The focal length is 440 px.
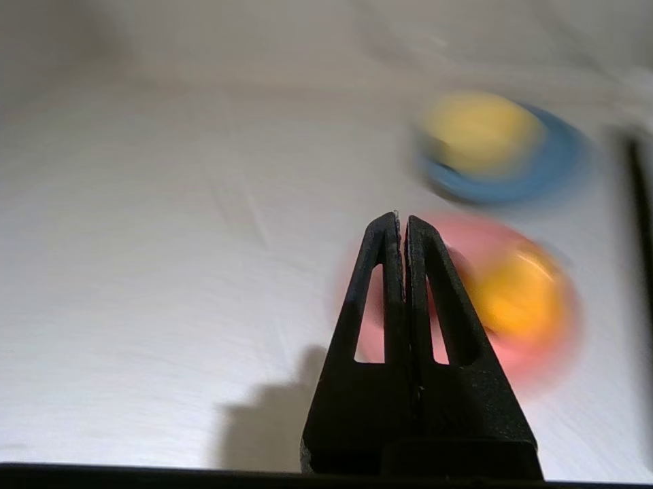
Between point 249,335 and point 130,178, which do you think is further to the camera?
point 130,178

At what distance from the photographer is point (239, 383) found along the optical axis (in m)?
0.380

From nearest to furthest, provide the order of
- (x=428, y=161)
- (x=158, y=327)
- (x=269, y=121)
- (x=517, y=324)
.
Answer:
(x=517, y=324) → (x=158, y=327) → (x=428, y=161) → (x=269, y=121)

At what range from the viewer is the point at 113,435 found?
0.365 m

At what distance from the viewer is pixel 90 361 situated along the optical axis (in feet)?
1.369

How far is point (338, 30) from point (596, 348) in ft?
1.785

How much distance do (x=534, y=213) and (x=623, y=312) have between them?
0.139 meters

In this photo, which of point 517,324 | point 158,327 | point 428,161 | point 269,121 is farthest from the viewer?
point 269,121

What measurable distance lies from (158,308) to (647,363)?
44.3 cm

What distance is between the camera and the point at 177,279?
1.547 feet

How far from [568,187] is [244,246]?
1.213 feet

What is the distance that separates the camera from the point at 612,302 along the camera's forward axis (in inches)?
15.06

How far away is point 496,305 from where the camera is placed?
36.8cm

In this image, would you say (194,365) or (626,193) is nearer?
(194,365)

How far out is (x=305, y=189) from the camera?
543 mm

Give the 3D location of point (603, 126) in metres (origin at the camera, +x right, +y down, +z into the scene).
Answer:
(0.365, -0.156, 0.559)

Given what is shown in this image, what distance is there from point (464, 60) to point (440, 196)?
0.245 m

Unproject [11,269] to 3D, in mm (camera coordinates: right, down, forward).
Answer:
(-359, 29, 523)

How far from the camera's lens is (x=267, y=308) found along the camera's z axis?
1.409ft

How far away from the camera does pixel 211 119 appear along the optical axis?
684mm

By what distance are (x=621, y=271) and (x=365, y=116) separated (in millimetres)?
387

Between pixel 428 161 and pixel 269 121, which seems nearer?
pixel 428 161

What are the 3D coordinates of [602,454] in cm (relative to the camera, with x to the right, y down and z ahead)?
(19.7, 15.0, 29.9)
